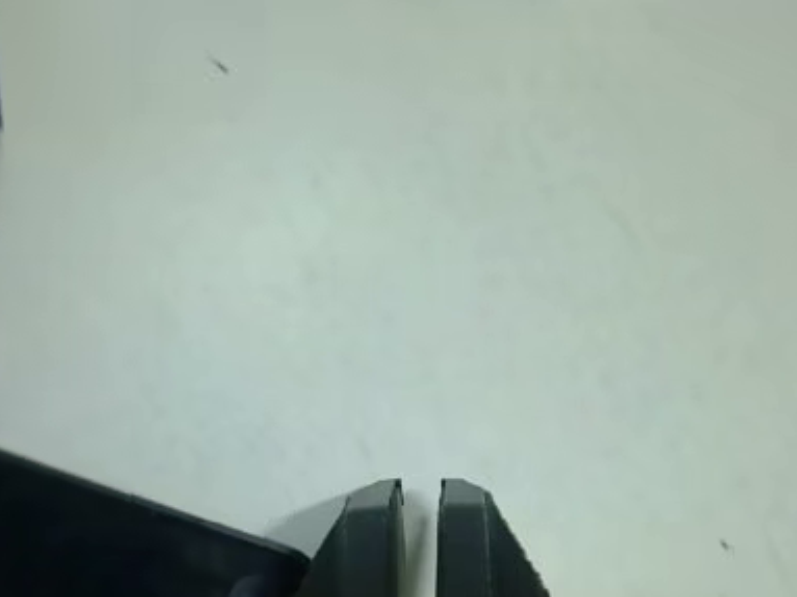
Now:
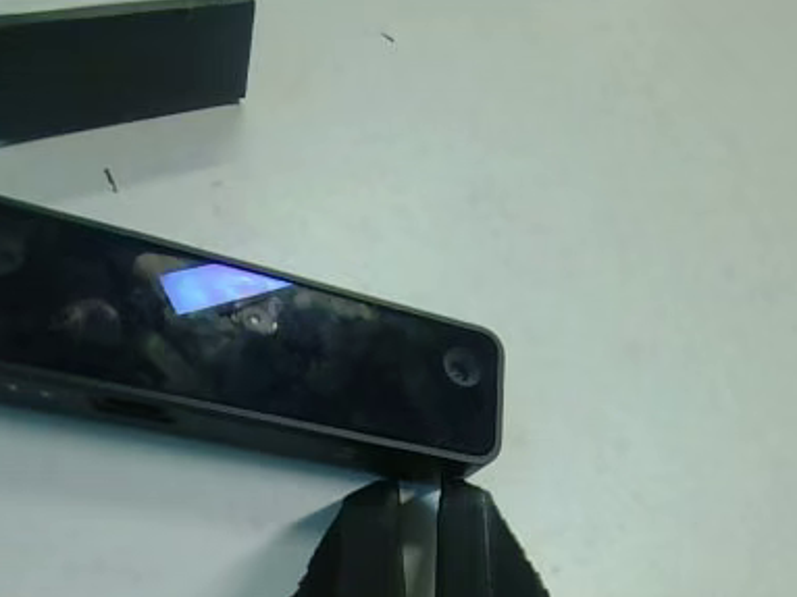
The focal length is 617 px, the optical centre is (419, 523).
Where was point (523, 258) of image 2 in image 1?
[363, 352]
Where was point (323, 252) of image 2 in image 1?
[92, 339]
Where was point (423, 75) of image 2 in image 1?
[258, 116]
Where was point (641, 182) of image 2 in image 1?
[517, 262]
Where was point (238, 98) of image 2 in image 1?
out of view
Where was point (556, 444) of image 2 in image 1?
hidden
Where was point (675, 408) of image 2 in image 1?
[529, 532]
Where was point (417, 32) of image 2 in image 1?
[257, 60]
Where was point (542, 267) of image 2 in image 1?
[386, 362]
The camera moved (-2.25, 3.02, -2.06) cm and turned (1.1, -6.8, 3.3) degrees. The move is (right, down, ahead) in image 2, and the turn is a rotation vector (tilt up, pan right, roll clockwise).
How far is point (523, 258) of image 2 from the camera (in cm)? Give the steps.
Match in image 1: (363, 352)
Lens distortion: small
Corrected for the turn = (363, 352) rotated by (-1.1, 6.8, -3.3) degrees = (427, 367)
Shift in y = 367 - 258 = 109 px
Pixels from centre = 367 - 523 = -156 px
Depth = (focal length * move down - pixels from centre * move ahead) / shift = (617 * 3.02 - (-156) * (-2.06)) / 109 = (1863.34 - 321.36) / 109 = 1541.98 / 109 = 14.1 cm
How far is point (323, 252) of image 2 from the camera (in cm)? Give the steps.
Match in image 1: (92, 339)
Lens distortion: small
Corrected for the turn = (92, 339) rotated by (-1.1, 6.8, -3.3) degrees = (173, 377)
Shift in x = 173 - 323 = -150 px
Pixels from centre = 173 - 419 = -246 px
Depth = (focal length * move right - pixels from centre * move ahead) / shift = (617 * (-2.25) - (-246) * (-2.06)) / (-150) = (-1388.25 - 506.76) / (-150) = -1895.01 / (-150) = 12.6 cm
